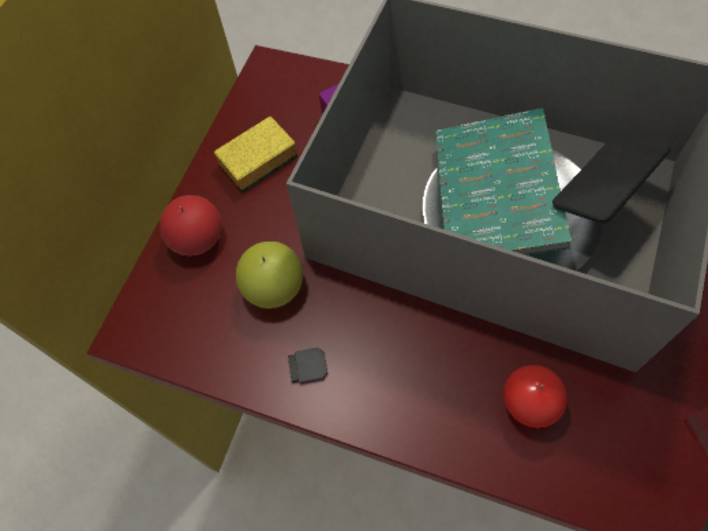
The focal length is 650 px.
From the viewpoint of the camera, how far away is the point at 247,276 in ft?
2.40

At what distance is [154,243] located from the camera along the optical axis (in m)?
0.83

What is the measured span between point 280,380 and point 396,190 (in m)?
0.29

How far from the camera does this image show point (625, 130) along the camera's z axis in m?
0.83

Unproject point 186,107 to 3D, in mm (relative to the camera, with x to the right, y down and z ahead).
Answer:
(-253, -238, 947)

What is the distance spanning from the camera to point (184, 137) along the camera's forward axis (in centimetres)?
96.9

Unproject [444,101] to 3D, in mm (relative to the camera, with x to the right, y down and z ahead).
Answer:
(127, -234, 908)

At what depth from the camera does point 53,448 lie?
1.66 m

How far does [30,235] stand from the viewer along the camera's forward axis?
2.296 feet

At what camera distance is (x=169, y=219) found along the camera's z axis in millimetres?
770

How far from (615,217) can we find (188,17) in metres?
0.63

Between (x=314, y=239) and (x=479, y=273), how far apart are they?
0.650 feet

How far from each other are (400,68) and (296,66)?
0.560 feet

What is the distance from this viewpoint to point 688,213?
70.0 centimetres
